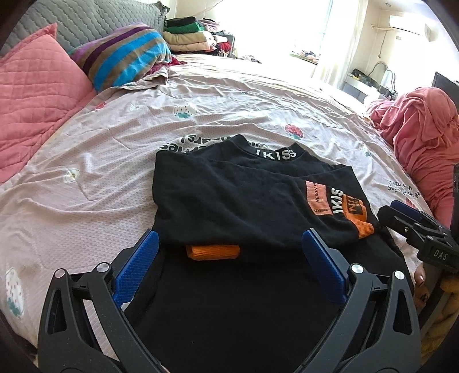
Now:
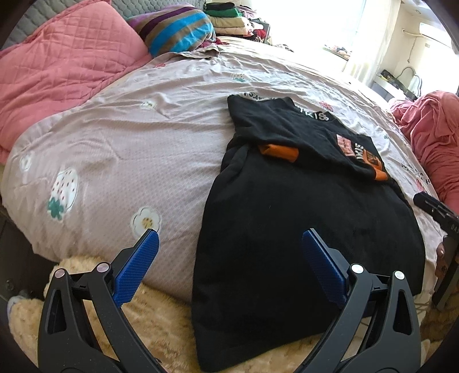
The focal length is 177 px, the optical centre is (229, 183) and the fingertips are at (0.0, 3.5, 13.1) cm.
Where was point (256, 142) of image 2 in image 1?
[175, 245]
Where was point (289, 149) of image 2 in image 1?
[223, 248]
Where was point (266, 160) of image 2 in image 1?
[194, 267]
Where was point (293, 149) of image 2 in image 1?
[231, 246]
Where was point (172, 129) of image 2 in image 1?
[86, 222]
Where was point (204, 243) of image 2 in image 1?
out of view
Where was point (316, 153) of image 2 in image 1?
[266, 243]
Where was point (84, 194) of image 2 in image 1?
[27, 303]
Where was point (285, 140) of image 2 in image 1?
[216, 236]
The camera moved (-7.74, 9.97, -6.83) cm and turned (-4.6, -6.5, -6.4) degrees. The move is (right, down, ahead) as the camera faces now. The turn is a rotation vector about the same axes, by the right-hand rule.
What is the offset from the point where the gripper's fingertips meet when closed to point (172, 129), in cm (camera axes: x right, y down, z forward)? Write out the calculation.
Same point in image 1: (86, 222)
Lens distortion: too large to triangulate
Depth by eye ≈ 25.8 cm
Right of the camera ≈ -8.9 cm
Down from the camera ≈ -8.4 cm
Offset = (right, down, depth) - fingertips = (-8.9, -8.4, 25.8) - (0.0, 3.5, 13.1) = (-8.9, -11.9, 12.7) cm
If I closed now, would that point be between the fingertips? no
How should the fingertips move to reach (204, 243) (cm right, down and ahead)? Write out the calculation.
Same point in image 1: out of view, so can't triangulate
Depth by eye ≈ 14.8 cm
Right of the camera ≈ -2.2 cm
Down from the camera ≈ 5.3 cm
Offset = (right, down, depth) - fingertips = (-2.2, 5.3, 14.8) - (0.0, 3.5, 13.1) = (-2.2, 1.8, 1.7) cm
If I closed now, would that point be between the fingertips? no
